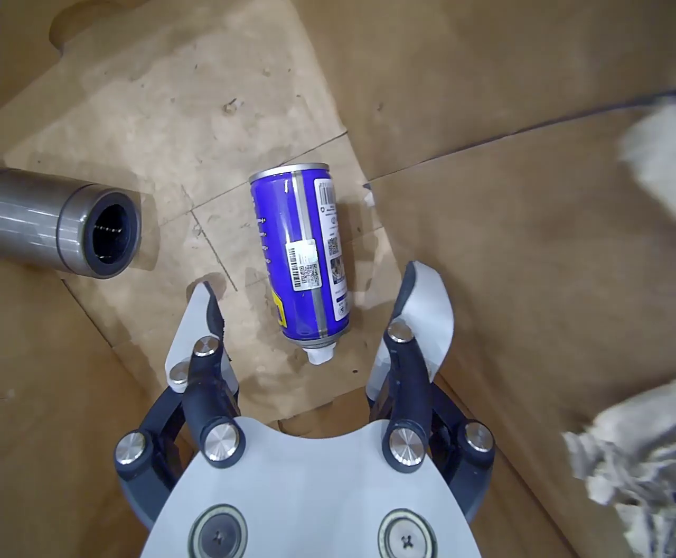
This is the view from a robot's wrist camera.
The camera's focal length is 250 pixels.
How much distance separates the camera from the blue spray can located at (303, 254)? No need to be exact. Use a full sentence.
The estimated depth of the blue spray can located at (303, 254) from the camera is 5 inches.
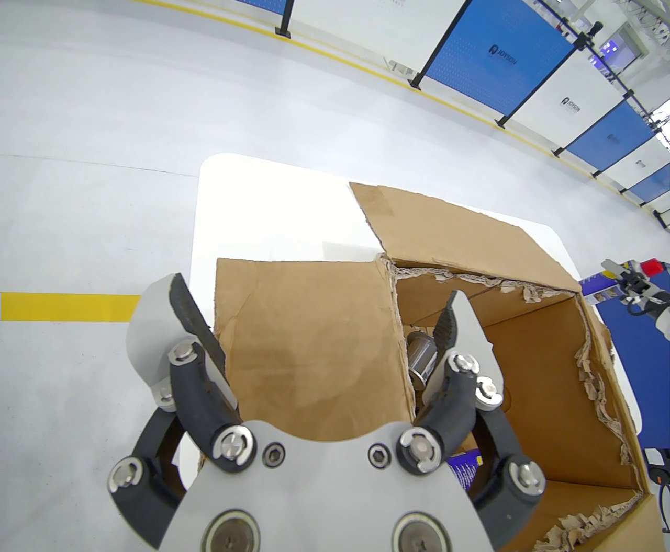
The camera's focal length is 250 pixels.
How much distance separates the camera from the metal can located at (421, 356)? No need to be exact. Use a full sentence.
The estimated depth of the metal can located at (421, 356) from the camera is 12 inches.
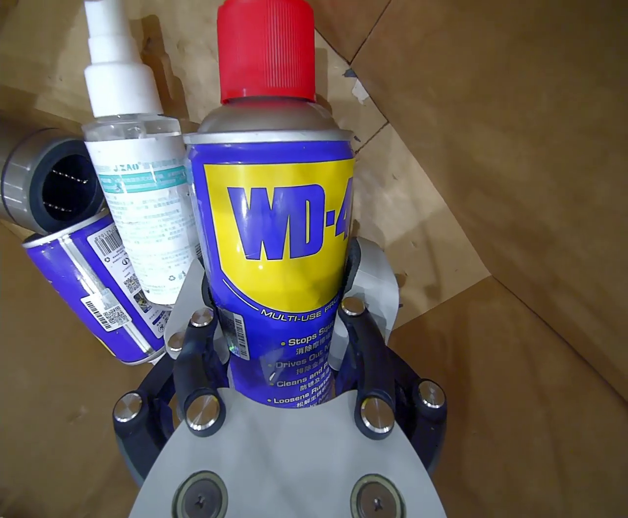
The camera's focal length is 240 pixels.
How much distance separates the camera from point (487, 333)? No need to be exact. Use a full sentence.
The estimated depth of point (487, 333) from the camera is 5 inches.
